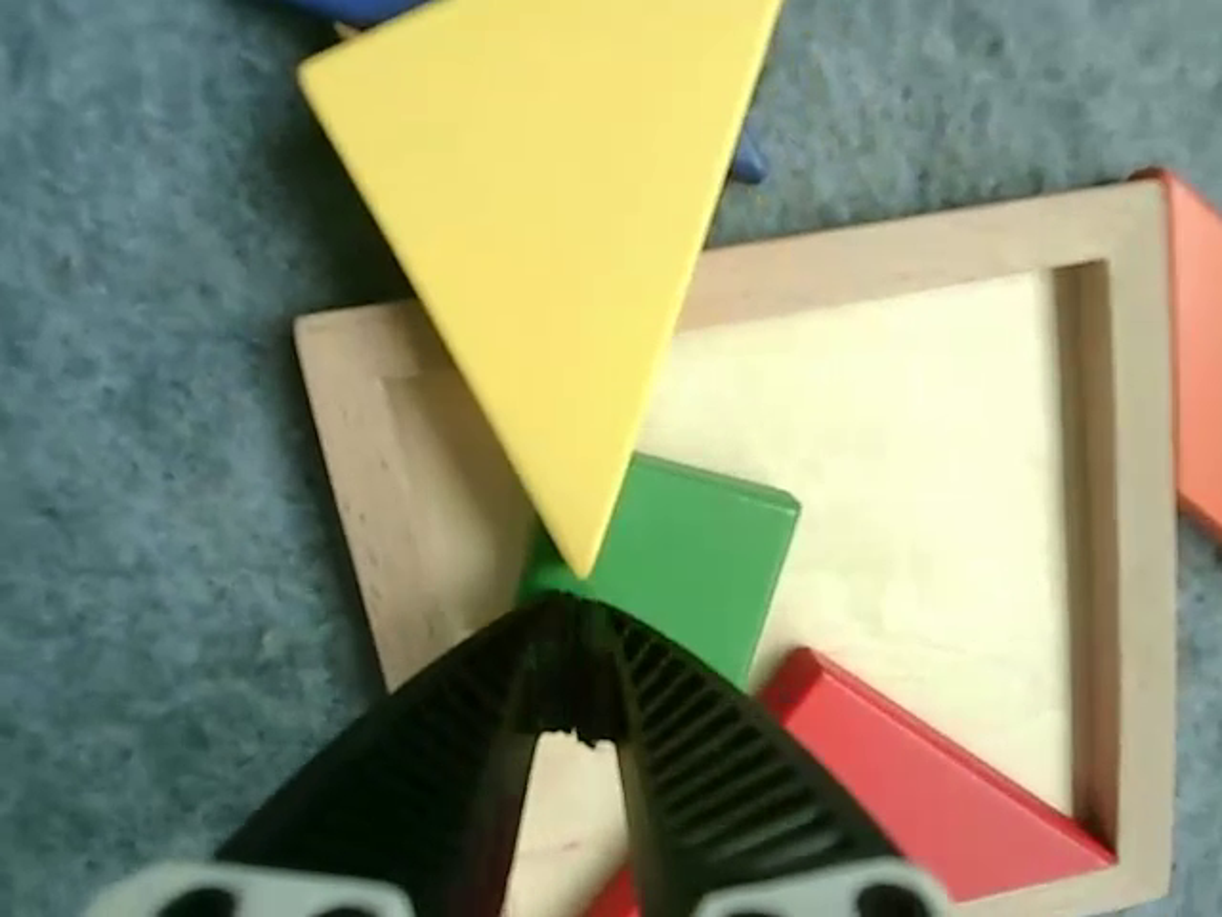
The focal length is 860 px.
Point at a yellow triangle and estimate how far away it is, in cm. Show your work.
Pixel: (545, 230)
Endpoints: (349, 175), (686, 289)
Size in pixels = √((686 − 349)² + (289 − 175)²) = 356 px
True size ≈ 4.1 cm
Distance from the camera = focal length × true size ÷ size in pixels = 860 × 4.1 ÷ 356 = 9.9 cm
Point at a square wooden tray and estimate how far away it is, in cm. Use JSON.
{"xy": [367, 501], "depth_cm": 11.4}
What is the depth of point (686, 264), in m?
0.10
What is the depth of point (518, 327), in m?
0.10
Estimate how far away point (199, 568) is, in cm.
12.0
